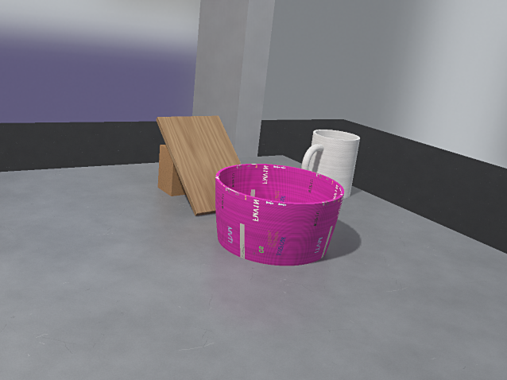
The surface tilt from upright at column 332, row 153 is 0 degrees.
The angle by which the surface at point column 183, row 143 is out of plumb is 50 degrees.
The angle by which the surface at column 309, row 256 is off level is 81 degrees.
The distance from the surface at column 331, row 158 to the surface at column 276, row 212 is 26.1cm.
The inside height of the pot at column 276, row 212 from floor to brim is 6.7cm.
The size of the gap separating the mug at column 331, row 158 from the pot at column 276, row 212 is 9.4cm.
